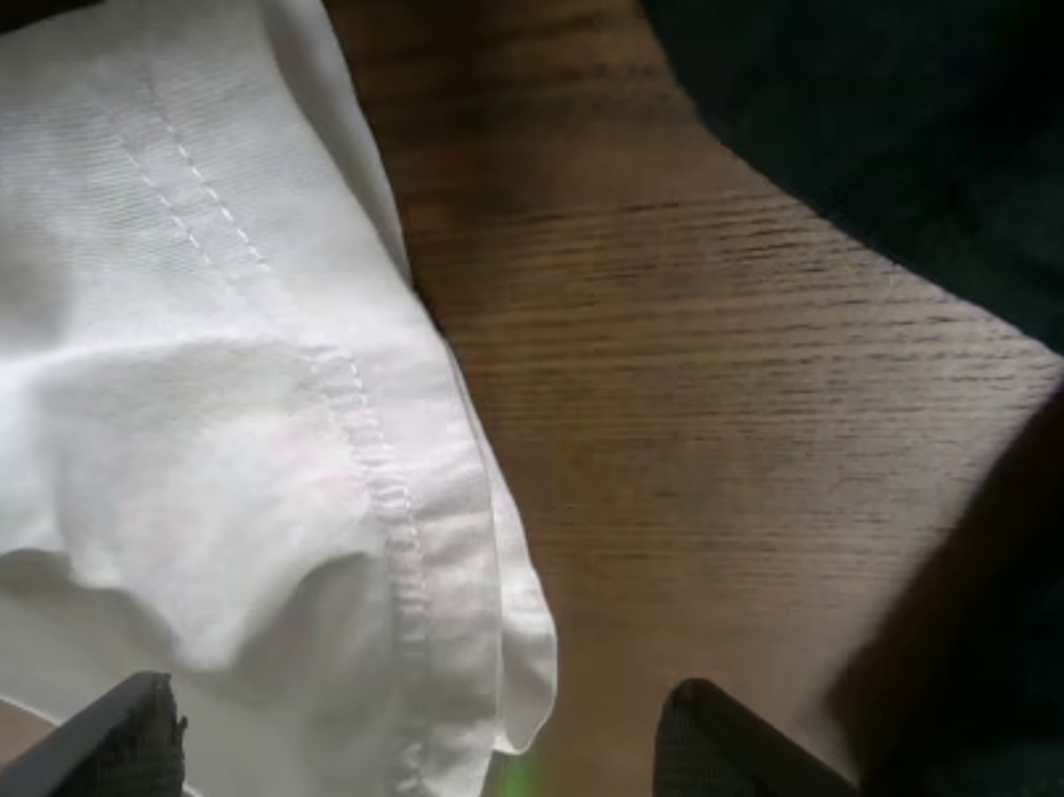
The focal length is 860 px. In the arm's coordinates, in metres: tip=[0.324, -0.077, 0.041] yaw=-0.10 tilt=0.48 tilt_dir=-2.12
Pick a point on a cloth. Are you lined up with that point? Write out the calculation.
Cloth: at (30, 418)
Spot straight below the gripper: (496, 379)
Gap right in the image ≈ -0.076 m
Gap up in the image ≈ -0.015 m
Image right, in the arm's axes = (cos(yaw), sin(yaw)) = (cos(-0.10), sin(-0.10)) = (0.995, -0.100)
Image up, in the arm's axes = (-sin(yaw), cos(yaw)) = (0.100, 0.995)
Move = gap right · image right + gap up · image up = -0.076 · (0.995, -0.100) + (-0.015) · (0.100, 0.995) = (-0.077, -0.007) m
New position = tip + move = (0.324, -0.077) + (-0.077, -0.007) = (0.247, -0.084) m
Distance to move = √((-0.077)² + (-0.007)²) = 0.077 m
Lined up (within 0.02 m)? 0.077 ≥ 0.02, so no
